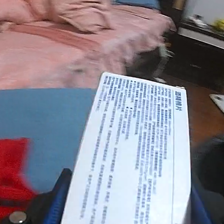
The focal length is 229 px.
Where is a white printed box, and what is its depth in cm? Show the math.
Pixel: (131, 167)
Edges: (76, 159), (190, 183)
Apparent size = sqrt((190 - 76)**2 + (183 - 159)**2) = 116 px
Real size ~ 5.6 cm
Distance = focal length * real size / apparent size = 229 * 5.6 / 116 = 11.1 cm
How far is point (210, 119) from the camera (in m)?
1.451
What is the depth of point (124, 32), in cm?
121.0
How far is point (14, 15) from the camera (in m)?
0.968
